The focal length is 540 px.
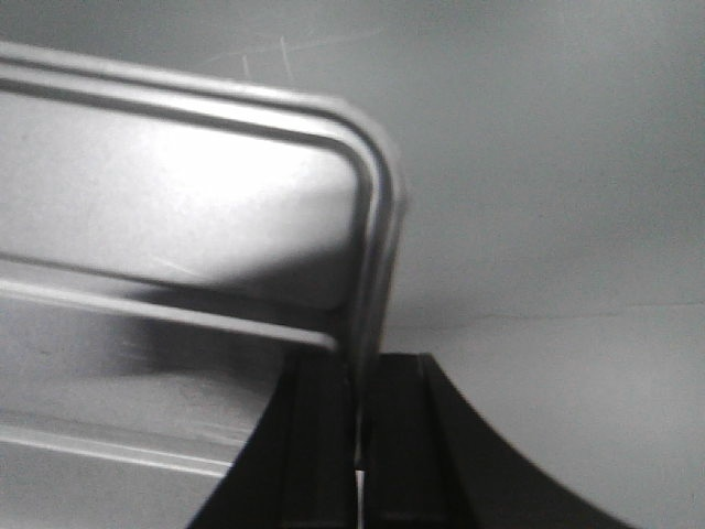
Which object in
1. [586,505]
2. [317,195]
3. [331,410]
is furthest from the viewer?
[317,195]

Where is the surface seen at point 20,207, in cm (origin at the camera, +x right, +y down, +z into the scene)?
(-7.5, -0.9, 12.5)

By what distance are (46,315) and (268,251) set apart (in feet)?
0.176

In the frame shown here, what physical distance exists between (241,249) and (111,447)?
0.211 feet

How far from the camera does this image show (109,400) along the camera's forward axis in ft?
0.444

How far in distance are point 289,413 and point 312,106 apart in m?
0.060

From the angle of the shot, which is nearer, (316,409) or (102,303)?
(316,409)

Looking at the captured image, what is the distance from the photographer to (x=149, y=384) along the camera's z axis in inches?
5.21

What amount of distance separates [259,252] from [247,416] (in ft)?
0.132

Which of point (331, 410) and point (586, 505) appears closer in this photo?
point (586, 505)

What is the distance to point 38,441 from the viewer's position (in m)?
0.140

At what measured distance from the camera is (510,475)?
0.072 m

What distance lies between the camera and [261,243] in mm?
125

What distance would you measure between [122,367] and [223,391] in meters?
0.025

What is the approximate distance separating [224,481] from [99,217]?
0.074m

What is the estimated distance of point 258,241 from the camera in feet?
0.409

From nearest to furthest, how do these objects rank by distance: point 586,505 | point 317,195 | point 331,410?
1. point 586,505
2. point 331,410
3. point 317,195

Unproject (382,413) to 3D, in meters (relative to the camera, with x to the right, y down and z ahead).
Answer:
(0.005, 0.029, 0.094)

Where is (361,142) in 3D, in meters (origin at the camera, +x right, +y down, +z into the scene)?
(0.002, -0.022, 0.113)

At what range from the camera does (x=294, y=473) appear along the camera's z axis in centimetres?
7.8

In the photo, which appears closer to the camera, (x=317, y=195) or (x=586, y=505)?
(x=586, y=505)

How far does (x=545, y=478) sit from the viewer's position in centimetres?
7.3

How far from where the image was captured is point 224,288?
5.01 inches
